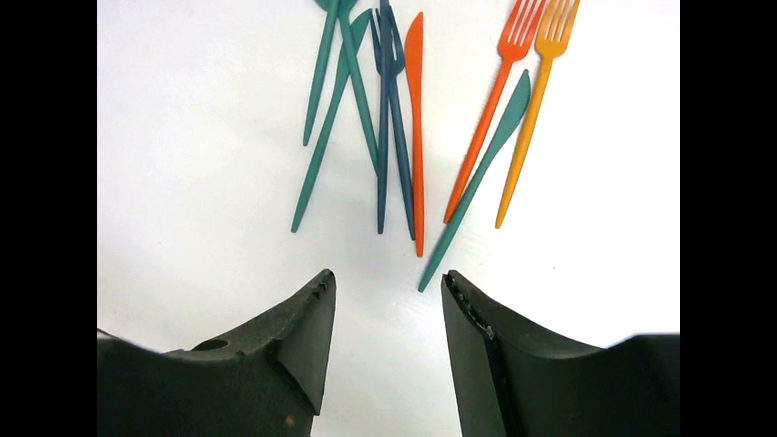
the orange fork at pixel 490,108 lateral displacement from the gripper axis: Right: 7.6 cm
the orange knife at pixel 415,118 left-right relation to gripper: Right
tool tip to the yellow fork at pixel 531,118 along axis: 14.8 cm
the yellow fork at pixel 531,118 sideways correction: Right: 10.6 cm
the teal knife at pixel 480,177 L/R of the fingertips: Right
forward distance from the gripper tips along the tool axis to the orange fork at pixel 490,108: 15.8 cm
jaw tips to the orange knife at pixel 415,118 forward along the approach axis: 16.2 cm
